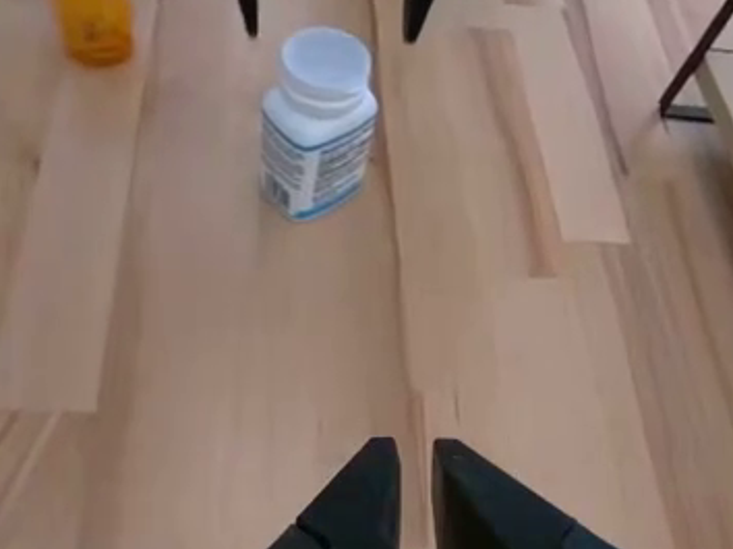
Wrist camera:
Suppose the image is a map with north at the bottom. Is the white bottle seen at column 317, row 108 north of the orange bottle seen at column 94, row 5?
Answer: yes
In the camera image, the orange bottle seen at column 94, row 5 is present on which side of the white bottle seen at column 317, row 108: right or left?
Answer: left
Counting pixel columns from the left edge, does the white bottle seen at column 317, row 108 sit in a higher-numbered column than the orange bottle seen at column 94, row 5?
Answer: yes
